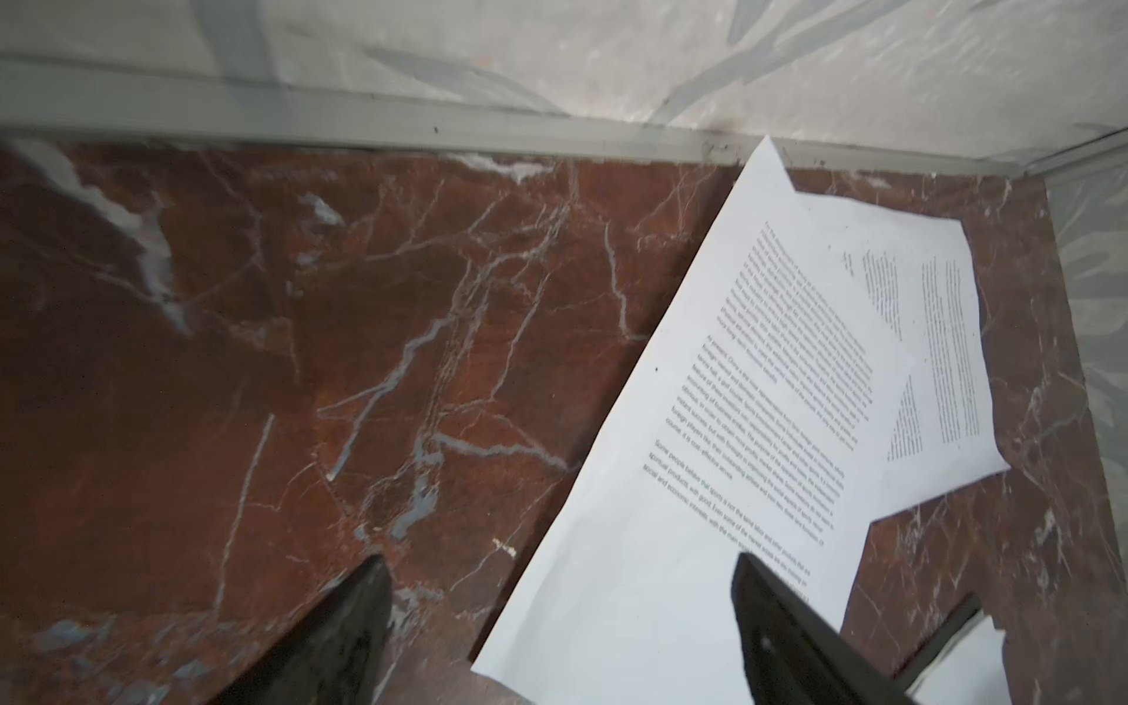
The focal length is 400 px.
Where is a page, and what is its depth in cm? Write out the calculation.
Location: (902, 253)
Opposite edges: (881, 208), (947, 492)
Size in pixels = sqrt((947 - 881)^2 + (492 - 208)^2) = 292 px
True size: about 21.5 cm
Depth = focal length * true size / size in pixels = 400 * 21.5 / 292 = 29.5 cm
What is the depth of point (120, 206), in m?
0.124
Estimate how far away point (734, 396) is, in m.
0.226
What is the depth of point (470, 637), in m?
0.155
